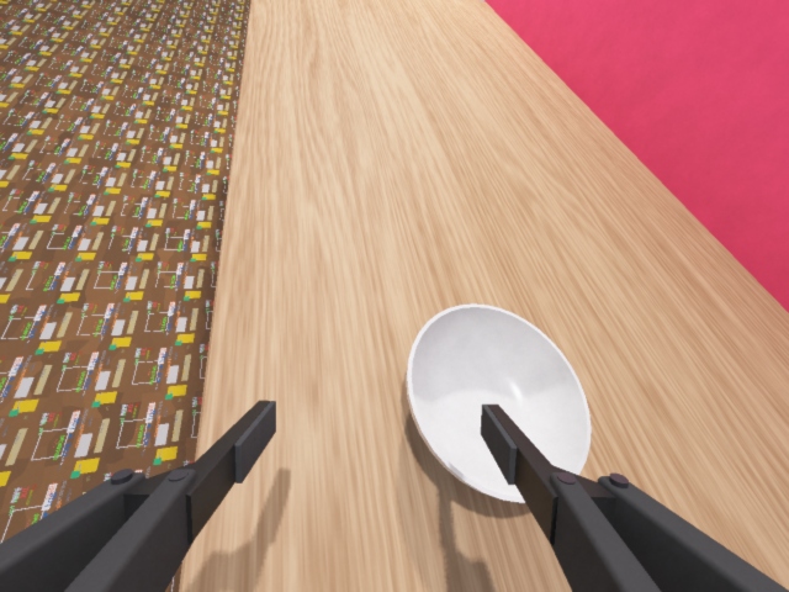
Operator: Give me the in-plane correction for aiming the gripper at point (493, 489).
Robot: 75 mm to the right; 81 mm down
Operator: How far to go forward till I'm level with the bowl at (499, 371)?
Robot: 149 mm
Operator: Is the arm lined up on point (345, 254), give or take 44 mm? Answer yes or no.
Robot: no
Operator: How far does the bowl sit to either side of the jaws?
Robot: 109 mm to the right
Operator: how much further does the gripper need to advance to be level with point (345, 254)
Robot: 207 mm
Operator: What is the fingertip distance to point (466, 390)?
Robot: 158 mm
